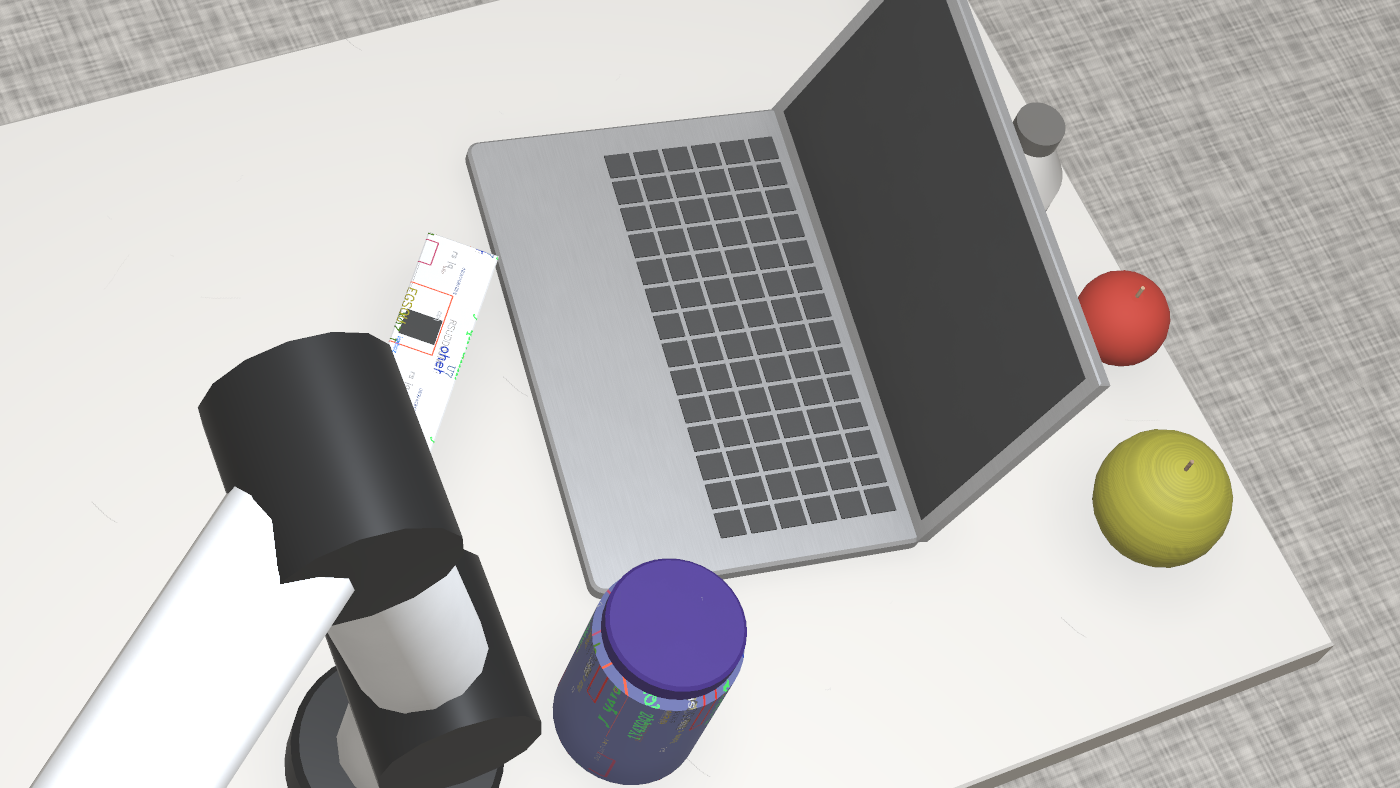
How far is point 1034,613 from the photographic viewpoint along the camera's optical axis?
186.2cm

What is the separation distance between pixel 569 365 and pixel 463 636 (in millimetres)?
372

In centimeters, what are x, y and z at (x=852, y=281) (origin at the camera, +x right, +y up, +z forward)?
(9.2, 6.8, 190.6)

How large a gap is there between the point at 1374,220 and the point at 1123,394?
138.7 centimetres

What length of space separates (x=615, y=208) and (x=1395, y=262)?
1.529 m

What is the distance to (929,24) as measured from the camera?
1844 millimetres

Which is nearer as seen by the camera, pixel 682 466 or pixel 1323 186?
pixel 682 466

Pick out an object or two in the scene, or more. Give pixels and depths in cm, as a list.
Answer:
- laptop (790, 308): 190.8 cm

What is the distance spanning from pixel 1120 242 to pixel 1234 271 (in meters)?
0.122

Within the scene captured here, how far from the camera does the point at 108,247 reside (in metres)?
1.832

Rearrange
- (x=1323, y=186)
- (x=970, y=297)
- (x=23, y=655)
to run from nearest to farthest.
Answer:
(x=23, y=655)
(x=970, y=297)
(x=1323, y=186)

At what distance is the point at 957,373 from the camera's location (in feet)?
5.975

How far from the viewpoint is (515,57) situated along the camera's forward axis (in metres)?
1.964

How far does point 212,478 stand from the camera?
1777mm

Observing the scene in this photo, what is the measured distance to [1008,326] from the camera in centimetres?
178.3

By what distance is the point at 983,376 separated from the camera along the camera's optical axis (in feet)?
5.910

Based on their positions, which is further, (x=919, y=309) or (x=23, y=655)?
(x=919, y=309)

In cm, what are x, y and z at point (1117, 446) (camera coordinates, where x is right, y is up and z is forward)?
(24.9, -3.1, 187.5)
